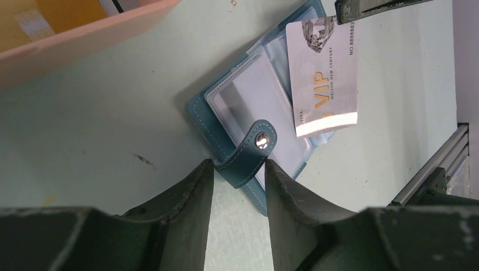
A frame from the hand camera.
From the fingertips, the distance to the yellow card at 51,14 comes to 11.3 cm.
The left-right offset of the strap at 248,155 with respect to the end effector is 0.6 cm right.
